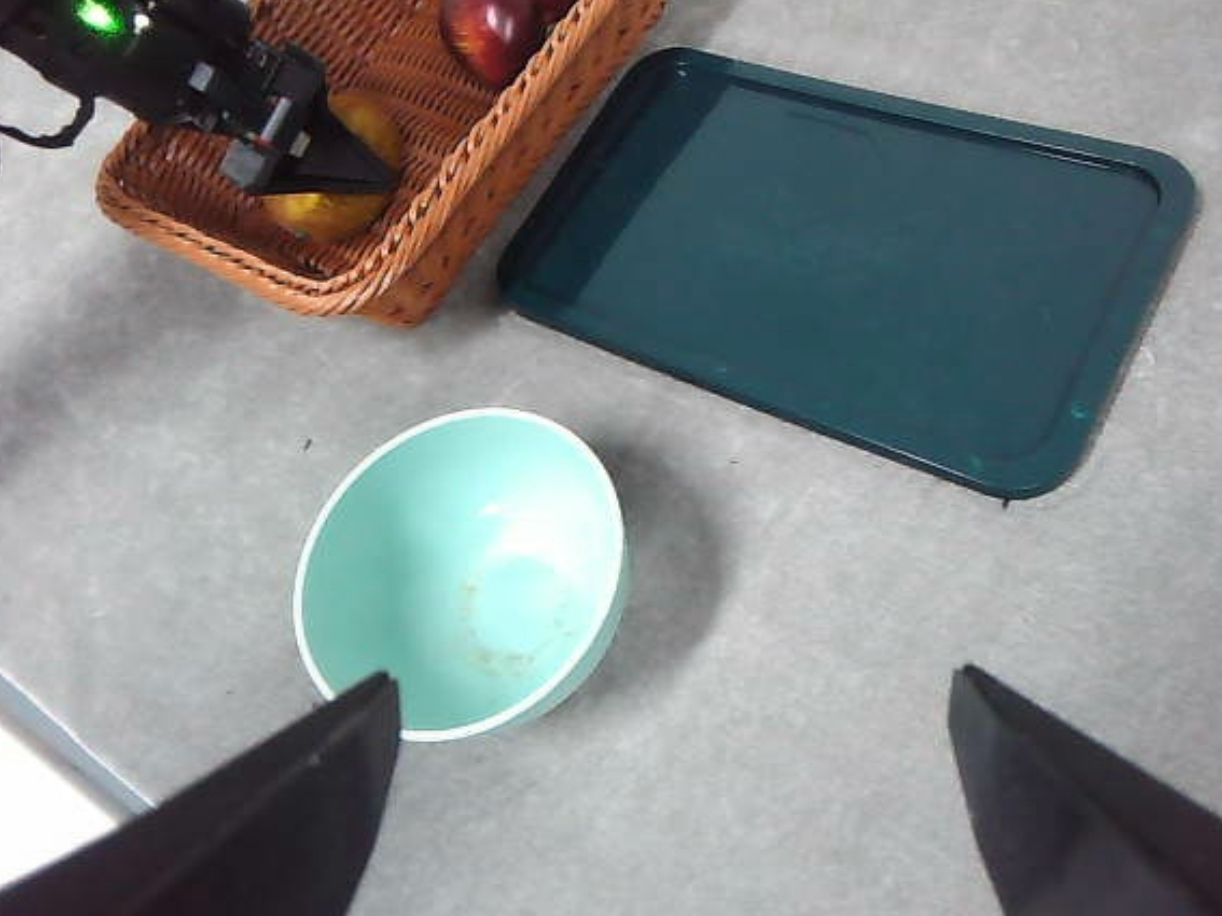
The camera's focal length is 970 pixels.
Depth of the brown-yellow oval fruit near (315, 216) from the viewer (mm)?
Roughly 460 millimetres.

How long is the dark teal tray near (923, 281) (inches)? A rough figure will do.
Roughly 10 inches.

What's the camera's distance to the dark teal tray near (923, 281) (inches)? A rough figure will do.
Roughly 16 inches.

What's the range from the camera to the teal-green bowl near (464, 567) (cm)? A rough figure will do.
Roughly 39 centimetres.

